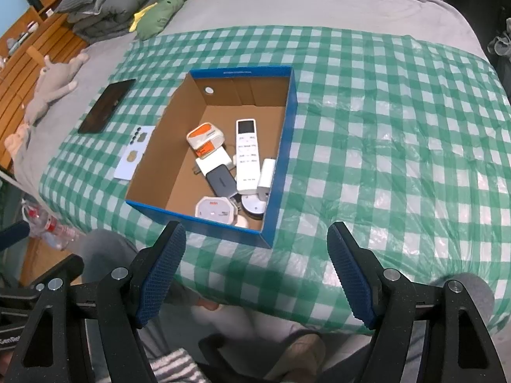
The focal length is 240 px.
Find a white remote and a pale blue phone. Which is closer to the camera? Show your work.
White remote: at (247, 155), depth ≈ 42.8 cm
Pale blue phone: at (132, 155), depth ≈ 53.5 cm
Comparison: 42.8 < 53.5
Answer: white remote
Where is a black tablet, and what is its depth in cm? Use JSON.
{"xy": [107, 106], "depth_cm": 68.9}
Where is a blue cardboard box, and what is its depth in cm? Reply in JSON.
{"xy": [197, 221], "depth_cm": 30.7}
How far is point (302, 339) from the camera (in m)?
0.516
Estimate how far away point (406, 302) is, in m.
0.062
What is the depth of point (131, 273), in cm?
7.8
